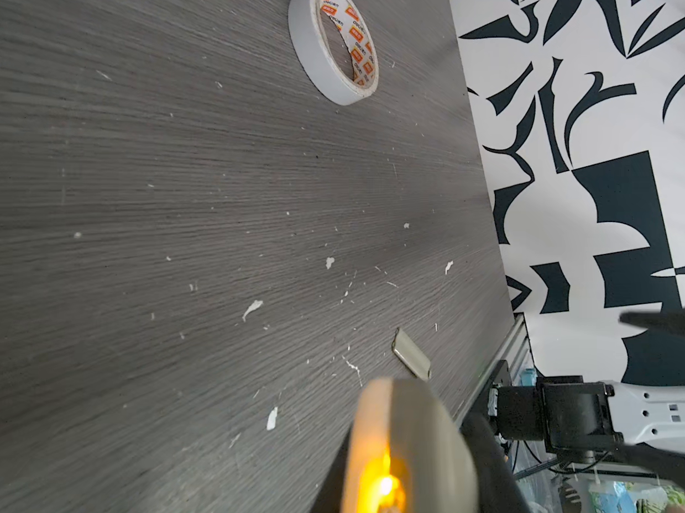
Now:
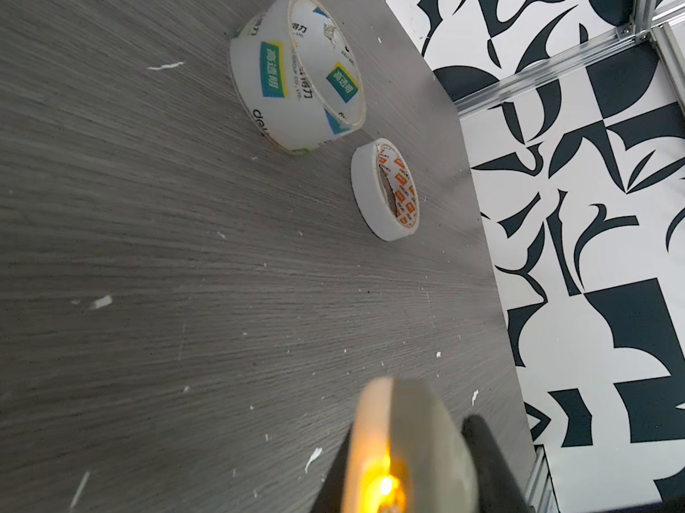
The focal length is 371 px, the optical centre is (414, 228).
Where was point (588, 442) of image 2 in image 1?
[565, 308]
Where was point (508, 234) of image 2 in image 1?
[497, 111]
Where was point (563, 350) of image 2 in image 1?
[547, 228]
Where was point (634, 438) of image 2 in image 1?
[608, 304]
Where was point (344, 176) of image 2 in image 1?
[280, 25]
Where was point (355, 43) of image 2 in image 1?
out of view
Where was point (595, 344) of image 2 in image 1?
[579, 220]
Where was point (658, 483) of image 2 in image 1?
[625, 340]
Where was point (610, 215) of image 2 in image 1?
[606, 83]
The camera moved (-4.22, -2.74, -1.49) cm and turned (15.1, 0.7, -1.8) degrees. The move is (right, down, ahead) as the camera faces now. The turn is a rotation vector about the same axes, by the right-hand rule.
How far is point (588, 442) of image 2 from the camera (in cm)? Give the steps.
Same point in image 1: (565, 308)
Lens distortion: small, but non-square pixels can throw off triangulation
Depth ≈ 71.6 cm
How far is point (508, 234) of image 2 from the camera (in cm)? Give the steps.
Same point in image 1: (497, 111)
Lens distortion: small, but non-square pixels can throw off triangulation
Depth ≈ 84.4 cm
